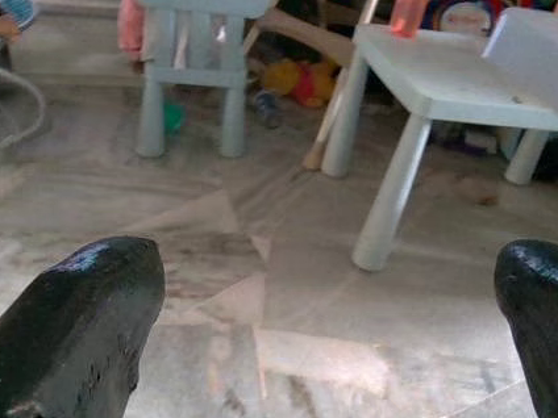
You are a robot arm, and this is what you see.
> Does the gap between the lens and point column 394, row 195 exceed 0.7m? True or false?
True.
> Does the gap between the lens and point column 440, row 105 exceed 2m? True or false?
False.
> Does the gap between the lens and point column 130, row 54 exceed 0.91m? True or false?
True.
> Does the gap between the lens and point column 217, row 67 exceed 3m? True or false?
False.
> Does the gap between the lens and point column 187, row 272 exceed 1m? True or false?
True.
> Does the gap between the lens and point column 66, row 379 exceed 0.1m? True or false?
False.
